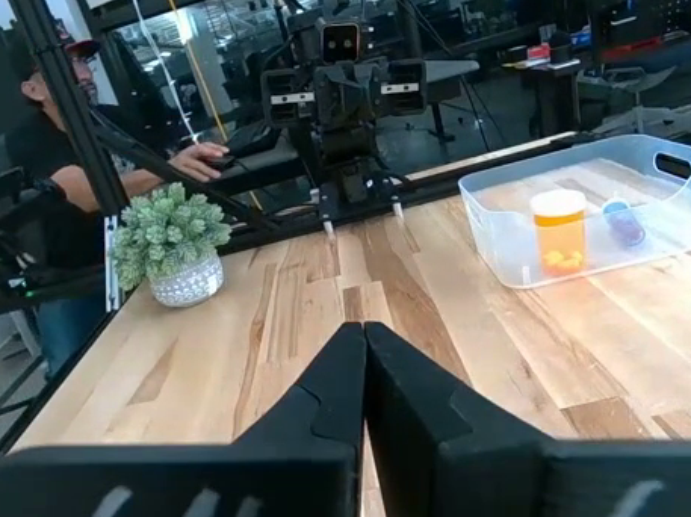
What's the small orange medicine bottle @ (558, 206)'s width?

In reality, the small orange medicine bottle @ (558, 206) is 1.5 inches wide.

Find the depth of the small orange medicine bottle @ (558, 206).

From where the picture was taken, the small orange medicine bottle @ (558, 206) is about 16.7 inches away.

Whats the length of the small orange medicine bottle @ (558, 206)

From one end to the other, the small orange medicine bottle @ (558, 206) is roughly 3.0 inches.

